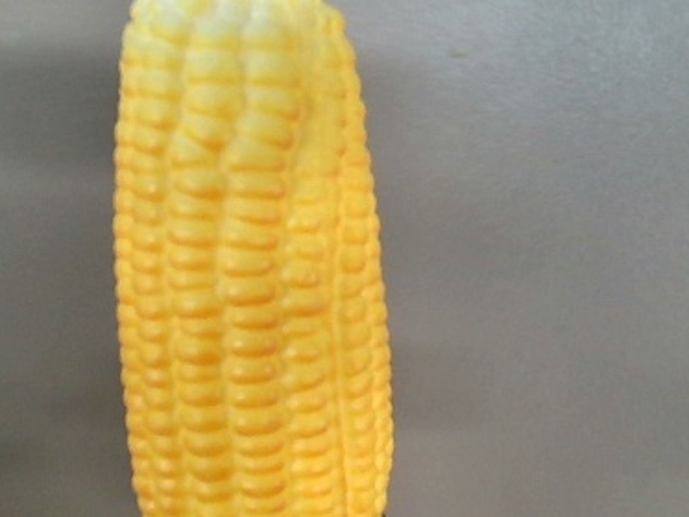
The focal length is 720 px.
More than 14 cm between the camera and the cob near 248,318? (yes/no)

no

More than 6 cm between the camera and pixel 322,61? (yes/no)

yes

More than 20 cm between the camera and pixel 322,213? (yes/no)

no

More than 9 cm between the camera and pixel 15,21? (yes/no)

yes

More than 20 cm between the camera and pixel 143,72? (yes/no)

no

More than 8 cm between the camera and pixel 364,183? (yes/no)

yes

